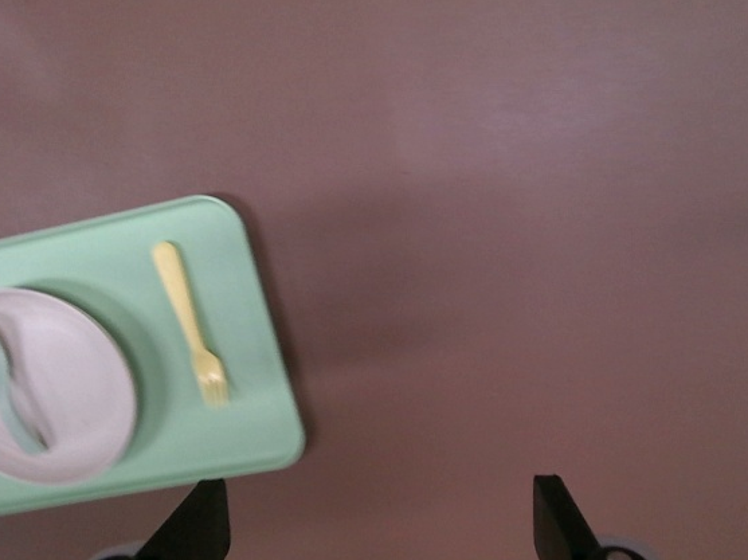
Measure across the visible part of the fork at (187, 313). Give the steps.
Real size ≈ 16.3 cm
Opposite edges: (162, 242), (221, 406)
Size in the image = √((221 − 162)² + (406 − 242)²) = 174 px
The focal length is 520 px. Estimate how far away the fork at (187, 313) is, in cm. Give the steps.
Depth = focal length × real size / size in the image = 520 × 16.3 / 174 = 48.7 cm
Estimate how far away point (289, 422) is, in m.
0.498
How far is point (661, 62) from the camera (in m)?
0.403
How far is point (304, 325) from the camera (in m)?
0.476
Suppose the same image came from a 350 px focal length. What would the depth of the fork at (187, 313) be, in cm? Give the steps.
Depth = focal length × real size / size in the image = 350 × 16.3 / 174 = 32.8 cm
